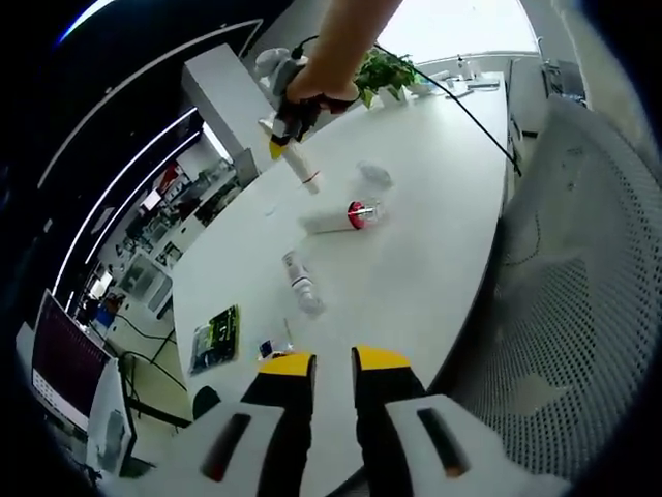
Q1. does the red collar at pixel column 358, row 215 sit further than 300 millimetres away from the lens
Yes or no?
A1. Yes.

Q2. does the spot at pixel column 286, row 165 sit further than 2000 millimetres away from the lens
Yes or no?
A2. No.

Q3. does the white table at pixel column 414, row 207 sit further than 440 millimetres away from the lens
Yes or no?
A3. No.

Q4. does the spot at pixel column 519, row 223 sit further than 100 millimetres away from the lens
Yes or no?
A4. Yes.

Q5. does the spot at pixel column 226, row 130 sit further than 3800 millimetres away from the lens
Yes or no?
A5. No.

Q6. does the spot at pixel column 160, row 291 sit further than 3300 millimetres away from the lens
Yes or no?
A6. No.

